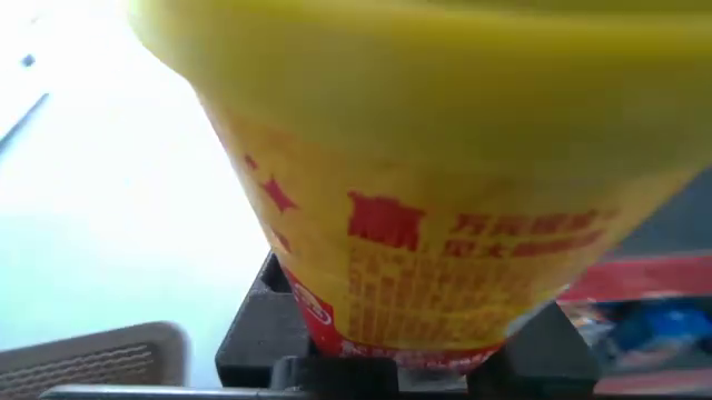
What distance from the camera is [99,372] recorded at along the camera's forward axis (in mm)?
305

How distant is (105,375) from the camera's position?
30.7cm
